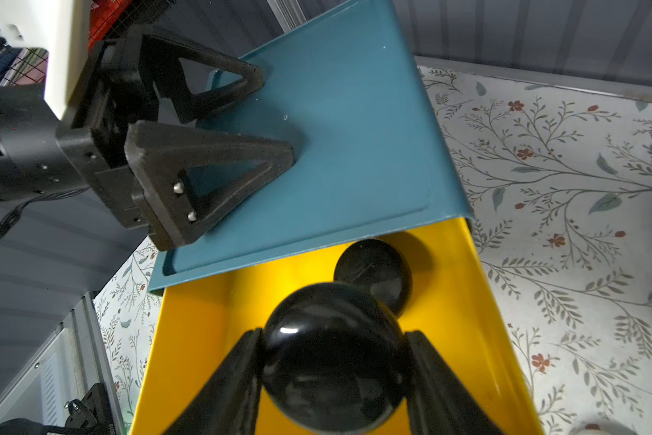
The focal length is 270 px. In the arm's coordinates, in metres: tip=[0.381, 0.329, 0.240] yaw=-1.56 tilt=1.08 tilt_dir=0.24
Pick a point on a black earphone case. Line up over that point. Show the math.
Black earphone case: at (332, 371)
Where the gripper would land: (338, 344)
Offset right in the picture ≈ 0.004 m
Offset up in the picture ≈ -0.007 m
Picture right, in the arm's axes = (cos(yaw), sin(yaw)) = (cos(-1.56), sin(-1.56)) = (0.011, -1.000)
Picture up, in the arm's axes = (-sin(yaw), cos(yaw)) = (1.000, 0.011)
Move = offset right × picture right + offset up × picture up = 0.004 × (0.011, -1.000) + (-0.007) × (1.000, 0.011) = (-0.007, -0.004) m
Target = tip + move = (0.381, 0.329) + (-0.007, -0.004) = (0.374, 0.325) m
Length of the move = √((-0.007)² + (-0.004)²) = 0.008 m
Lined up to begin with (within 0.02 m)? 0.008 < 0.02, so yes
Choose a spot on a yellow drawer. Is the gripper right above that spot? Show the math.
Yellow drawer: at (198, 330)
Where the gripper would land: (338, 344)
Offset right in the picture ≈ -0.124 m
Offset up in the picture ≈ 0.015 m
Picture right, in the arm's axes = (cos(yaw), sin(yaw)) = (cos(-1.56), sin(-1.56)) = (0.011, -1.000)
Picture up, in the arm's axes = (-sin(yaw), cos(yaw)) = (1.000, 0.011)
Move = offset right × picture right + offset up × picture up = -0.124 × (0.011, -1.000) + 0.015 × (1.000, 0.011) = (0.014, 0.124) m
Target = tip + move = (0.381, 0.329) + (0.014, 0.124) = (0.395, 0.453) m
Length of the move = √(0.014² + 0.124²) = 0.125 m
Lined up (within 0.02 m)? 0.125 ≥ 0.02, so no
